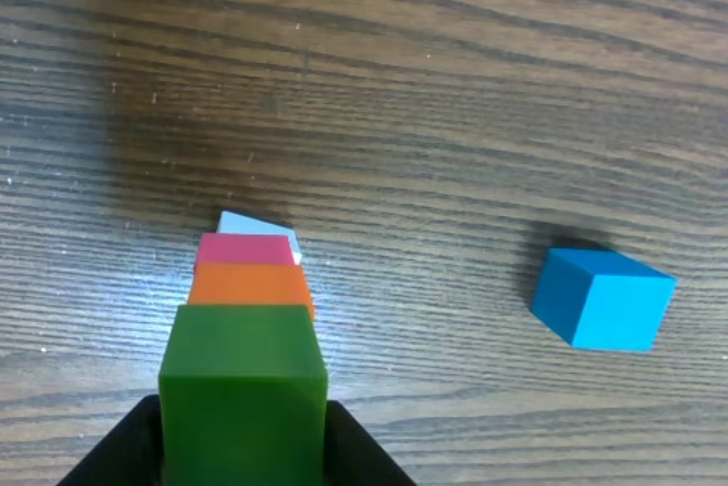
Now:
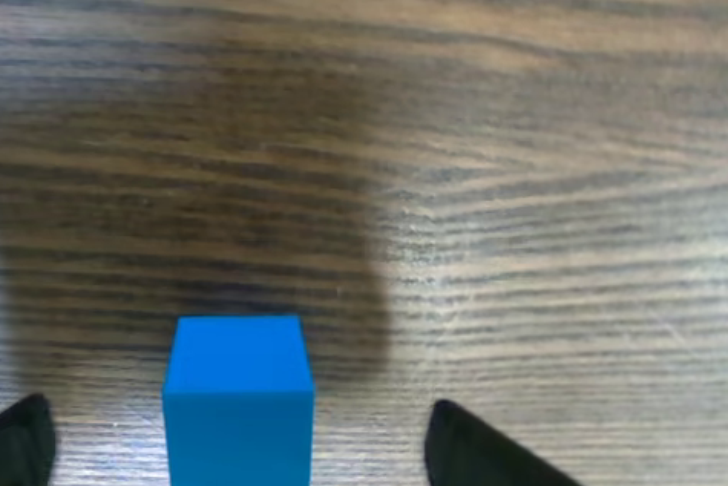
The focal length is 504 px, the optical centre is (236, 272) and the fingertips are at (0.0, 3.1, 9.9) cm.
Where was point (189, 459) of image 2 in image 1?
[599, 317]
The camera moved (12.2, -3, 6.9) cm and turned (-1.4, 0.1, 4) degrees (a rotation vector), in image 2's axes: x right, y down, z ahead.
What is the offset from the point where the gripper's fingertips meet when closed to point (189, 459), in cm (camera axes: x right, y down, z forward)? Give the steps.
Same point in image 1: (599, 317)
Lens distortion: small
With the camera's turn undone = (599, 317) rotated by (1.4, -0.1, -4) degrees = (599, 279)
Parallax in x = 599 - 189 = 410 px
Pixels from centre = 599 - 236 = 363 px
Depth = (focal length · move right - pixels from centre · move ahead) / parallax = (504 · 12.2 - 363 · 6.9) / 410 = (6148.8 - 2504.7) / 410 = 3644.1 / 410 = 8.9 cm
Right of the camera = (x - centre x) · depth / focal length = (189 - 236) · 8.9 / 504 = -0.8 cm
Down from the camera = (y - centre y) · depth / focal length = (459 - 272) · 8.9 / 504 = 3.3 cm
Offset = (right, down, depth) - fingertips = (-0.8, 3.3, 8.9) - (0.0, 3.1, 9.9) = (-0.8, 0.2, -1.0) cm
Between the fingers? yes
